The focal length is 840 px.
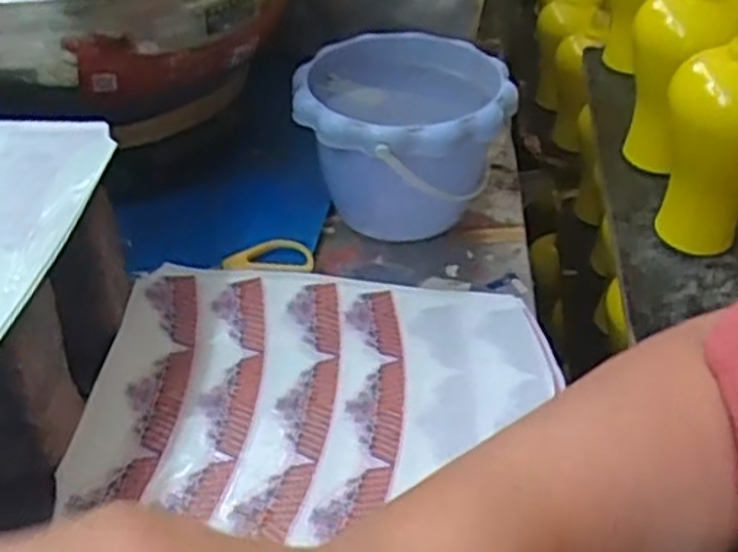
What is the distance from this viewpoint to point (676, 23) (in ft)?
2.527

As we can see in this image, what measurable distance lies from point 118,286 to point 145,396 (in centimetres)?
7.2

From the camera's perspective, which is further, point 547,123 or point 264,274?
point 547,123

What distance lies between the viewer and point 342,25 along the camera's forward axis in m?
0.836

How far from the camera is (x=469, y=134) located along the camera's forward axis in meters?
0.552

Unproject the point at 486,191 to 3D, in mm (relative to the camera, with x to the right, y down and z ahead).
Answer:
(97, -70, 695)

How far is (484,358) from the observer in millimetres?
551

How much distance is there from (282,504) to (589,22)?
1161mm

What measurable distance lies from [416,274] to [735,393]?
0.313 meters

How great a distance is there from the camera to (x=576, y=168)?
4.512 ft

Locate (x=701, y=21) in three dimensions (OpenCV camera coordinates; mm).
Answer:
(313, -241, 782)

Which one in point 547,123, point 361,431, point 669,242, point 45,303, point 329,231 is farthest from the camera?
point 547,123

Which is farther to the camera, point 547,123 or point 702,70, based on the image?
point 547,123

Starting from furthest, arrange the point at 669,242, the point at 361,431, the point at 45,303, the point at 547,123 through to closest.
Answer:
the point at 547,123
the point at 669,242
the point at 361,431
the point at 45,303

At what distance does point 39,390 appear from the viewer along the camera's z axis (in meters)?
0.439

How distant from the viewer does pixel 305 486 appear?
1.545ft

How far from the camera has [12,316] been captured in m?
0.392

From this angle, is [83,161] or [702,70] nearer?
[83,161]

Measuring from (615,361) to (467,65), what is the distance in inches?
14.07

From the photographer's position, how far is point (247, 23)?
578mm

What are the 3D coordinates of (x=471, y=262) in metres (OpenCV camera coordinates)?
(0.077, -0.010, 0.626)

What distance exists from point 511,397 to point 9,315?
0.952 ft

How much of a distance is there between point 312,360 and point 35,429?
6.79 inches
